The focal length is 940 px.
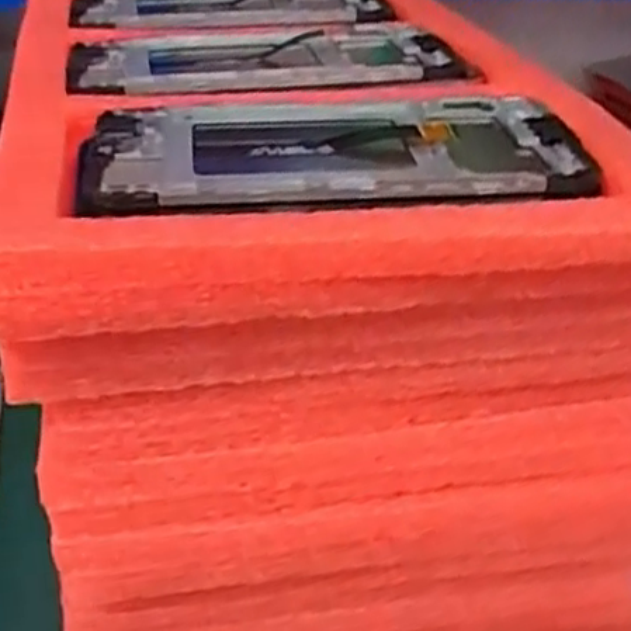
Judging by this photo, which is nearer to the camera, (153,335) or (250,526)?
(153,335)

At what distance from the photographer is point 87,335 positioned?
0.248 meters

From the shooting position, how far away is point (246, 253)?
24.4cm

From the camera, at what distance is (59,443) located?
0.277m

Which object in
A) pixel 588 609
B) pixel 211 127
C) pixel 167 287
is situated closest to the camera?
pixel 167 287

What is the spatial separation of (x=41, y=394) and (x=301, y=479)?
0.084m

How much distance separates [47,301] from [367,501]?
0.125 meters

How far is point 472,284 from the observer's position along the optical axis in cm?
26.2

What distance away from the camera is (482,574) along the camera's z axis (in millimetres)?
332

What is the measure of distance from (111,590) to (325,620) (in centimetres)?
7.6

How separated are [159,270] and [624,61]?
2051 mm

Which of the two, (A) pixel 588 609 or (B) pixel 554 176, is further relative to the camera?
(A) pixel 588 609

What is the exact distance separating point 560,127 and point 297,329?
0.124 m

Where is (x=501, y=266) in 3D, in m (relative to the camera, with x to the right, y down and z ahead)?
(0.051, -0.014, 0.257)

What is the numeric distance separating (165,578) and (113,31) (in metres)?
0.259

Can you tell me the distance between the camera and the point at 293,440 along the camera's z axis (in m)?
0.292

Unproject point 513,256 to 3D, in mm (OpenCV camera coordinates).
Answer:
(54, -16, 255)

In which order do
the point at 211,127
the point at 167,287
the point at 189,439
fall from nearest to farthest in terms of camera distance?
the point at 167,287
the point at 189,439
the point at 211,127

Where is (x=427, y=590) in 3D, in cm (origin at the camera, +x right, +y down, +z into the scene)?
(3.9, 9.6, 33.2)

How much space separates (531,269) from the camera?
262 millimetres

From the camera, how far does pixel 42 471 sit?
0.920 ft

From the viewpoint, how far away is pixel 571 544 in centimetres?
32.8

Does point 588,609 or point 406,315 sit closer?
point 406,315
